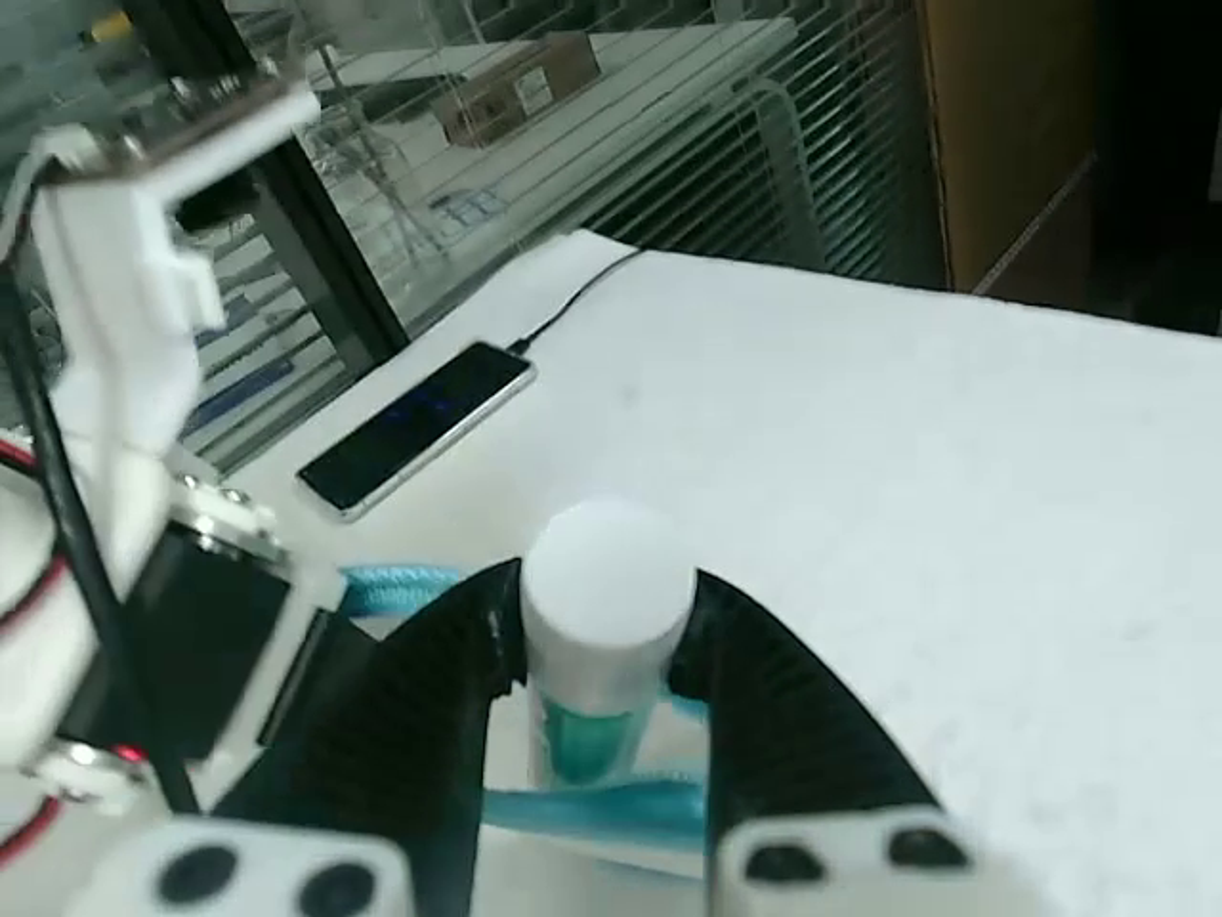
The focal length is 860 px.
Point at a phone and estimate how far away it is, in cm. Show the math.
Location: (417, 430)
Edges: (319, 500), (516, 356)
Span in the image = √((516 − 319)² + (500 − 356)²) = 244 px
Actual span ≈ 16.0 cm
Distance from the camera = focal length × actual span ÷ span in the image = 860 × 16.0 ÷ 244 = 56.4 cm
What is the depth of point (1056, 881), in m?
0.27
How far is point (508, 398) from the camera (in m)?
0.57
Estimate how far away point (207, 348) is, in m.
0.62
